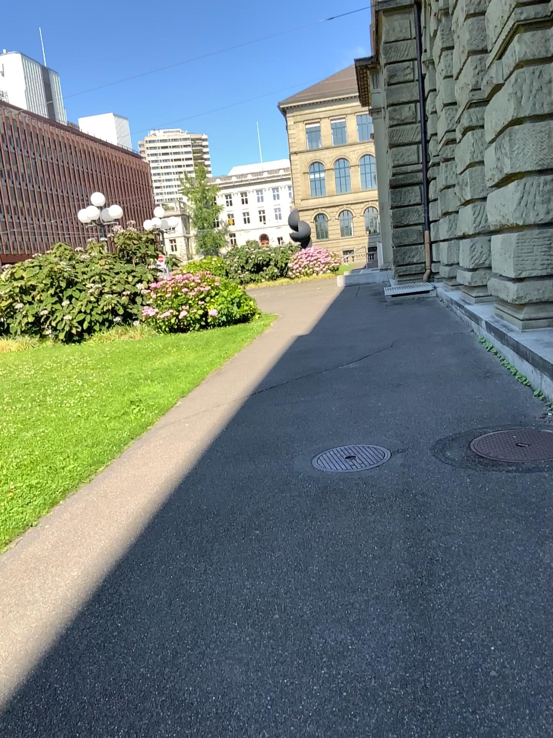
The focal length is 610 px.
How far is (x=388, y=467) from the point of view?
416cm

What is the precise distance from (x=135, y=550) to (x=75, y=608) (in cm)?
53

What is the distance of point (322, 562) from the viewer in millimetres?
2979

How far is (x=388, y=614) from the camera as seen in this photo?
2482 millimetres

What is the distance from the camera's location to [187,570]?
3.04 meters

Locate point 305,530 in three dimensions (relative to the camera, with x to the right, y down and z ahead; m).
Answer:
(0.16, 0.93, 3.35)

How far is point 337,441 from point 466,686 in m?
2.85

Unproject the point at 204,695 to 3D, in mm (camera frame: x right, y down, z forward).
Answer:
(-250, 1179, 2166)

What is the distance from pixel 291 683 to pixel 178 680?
42 centimetres

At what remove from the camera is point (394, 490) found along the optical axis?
3.75 meters

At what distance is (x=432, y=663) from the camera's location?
7.09 ft

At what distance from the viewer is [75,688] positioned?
7.49ft

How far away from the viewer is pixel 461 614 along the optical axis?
2410 mm

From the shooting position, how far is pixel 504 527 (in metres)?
3.08

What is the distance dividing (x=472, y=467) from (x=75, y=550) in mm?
2462

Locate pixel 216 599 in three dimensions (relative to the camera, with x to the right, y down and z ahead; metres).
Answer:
(-0.27, 1.07, 2.75)
